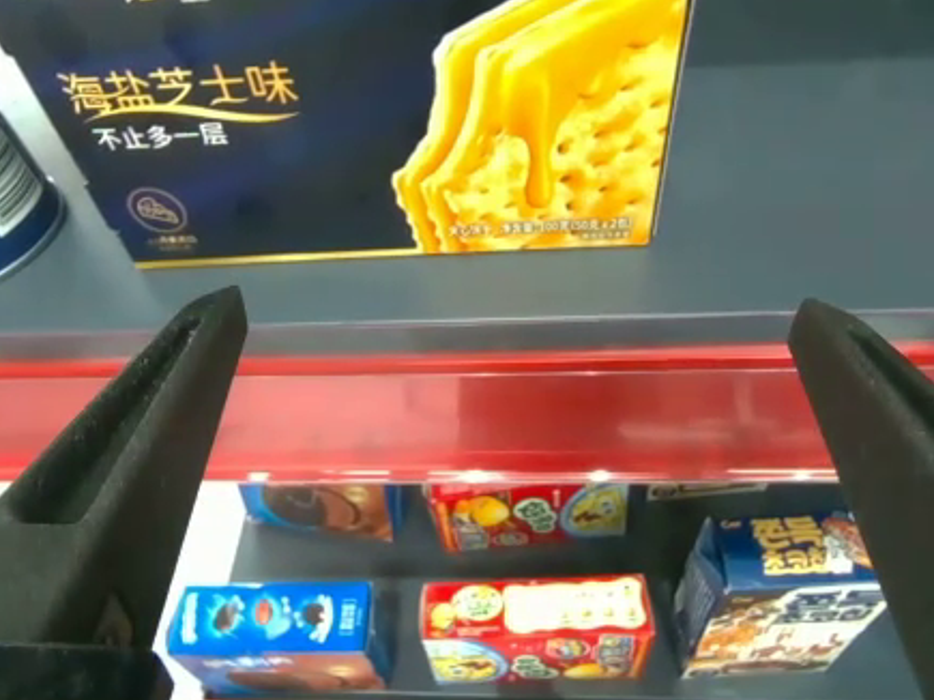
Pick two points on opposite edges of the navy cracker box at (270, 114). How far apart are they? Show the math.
Actual size ~ 16.5 cm
Opposite edges: (48, 114), (670, 114)
Apparent size = 670 - 48 = 622 px
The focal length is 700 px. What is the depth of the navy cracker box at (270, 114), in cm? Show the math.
Distance from the camera = focal length * actual size / apparent size = 700 * 16.5 / 622 = 18.6 cm
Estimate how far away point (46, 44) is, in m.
0.17
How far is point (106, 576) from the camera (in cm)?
7.9
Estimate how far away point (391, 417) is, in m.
0.21
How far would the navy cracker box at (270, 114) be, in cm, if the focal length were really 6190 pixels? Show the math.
Distance from the camera = focal length * actual size / apparent size = 6190 * 16.5 / 622 = 164.2 cm
